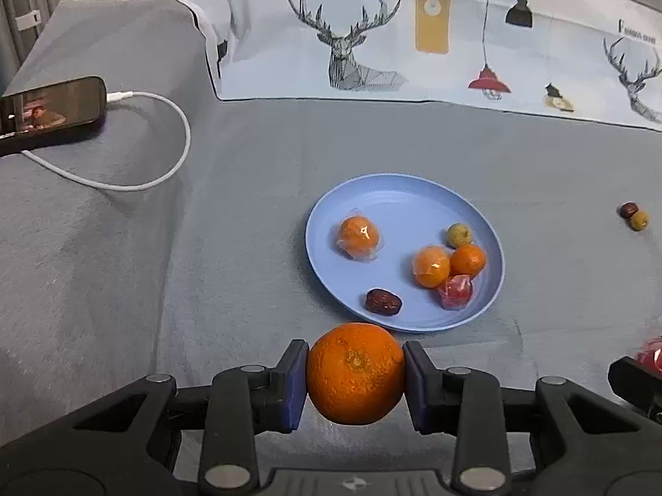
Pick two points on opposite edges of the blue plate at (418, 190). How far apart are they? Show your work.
True span ≈ 19.8 cm
Opposite edges: (308, 217), (500, 290)
Apparent span = √((500 - 308)² + (290 - 217)²) = 205 px
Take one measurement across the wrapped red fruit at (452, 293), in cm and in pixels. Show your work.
True span ≈ 3.3 cm
Opposite edges: (439, 299), (473, 286)
Apparent span = √((473 - 439)² + (299 - 286)²) = 36 px
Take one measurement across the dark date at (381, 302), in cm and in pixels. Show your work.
True span ≈ 3.3 cm
Opposite edges: (365, 298), (401, 307)
Apparent span = √((401 - 365)² + (307 - 298)²) = 37 px
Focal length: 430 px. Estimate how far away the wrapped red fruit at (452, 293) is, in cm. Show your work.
Distance = focal length × true span / apparent span = 430 × 3.3 / 36 = 39.4 cm
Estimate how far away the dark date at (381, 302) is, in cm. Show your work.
Distance = focal length × true span / apparent span = 430 × 3.3 / 37 = 38.4 cm
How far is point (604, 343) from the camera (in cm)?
38.5
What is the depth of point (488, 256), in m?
0.43
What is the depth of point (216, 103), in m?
0.56
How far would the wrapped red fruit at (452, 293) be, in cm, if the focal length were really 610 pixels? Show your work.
Distance = focal length × true span / apparent span = 610 × 3.3 / 36 = 55.9 cm
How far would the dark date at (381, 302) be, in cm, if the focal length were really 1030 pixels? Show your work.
Distance = focal length × true span / apparent span = 1030 × 3.3 / 37 = 91.9 cm
